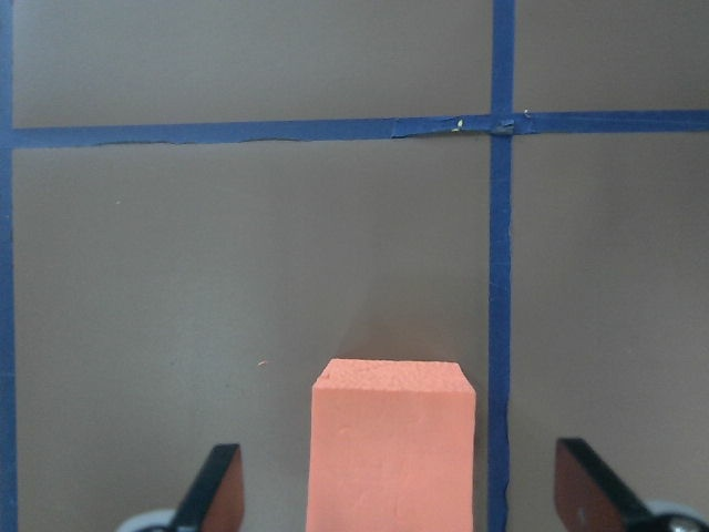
### I want to know how far pixel [572, 44] is from the camera. (in inches) Tell me briefly.
9.2 inches from the camera.

### Which is further off, pixel [438, 477] or pixel [578, 103]? Tell me briefly.
Pixel [578, 103], I'd say.

### What is the direct line distance between pixel [438, 477] and pixel [499, 371]? (in inches) Tell me briefly.
Roughly 2.8 inches.

### What's the z-distance of pixel [653, 222] from the camera? (in inches) Tell me briefly.
9.2 inches.

